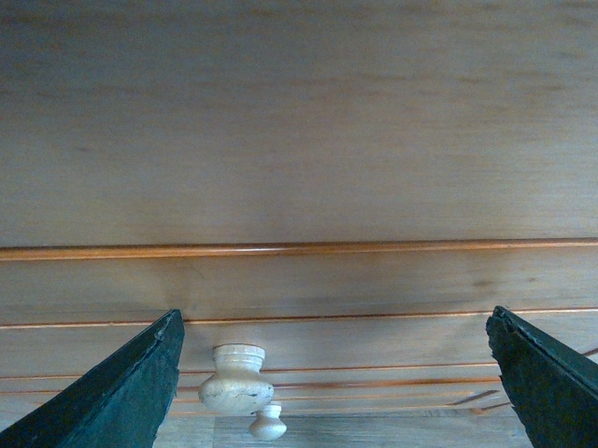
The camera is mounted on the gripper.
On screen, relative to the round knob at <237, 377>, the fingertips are higher.
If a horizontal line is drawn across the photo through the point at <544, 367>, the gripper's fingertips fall above it.
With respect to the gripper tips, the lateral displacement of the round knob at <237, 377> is 2.7 cm left.
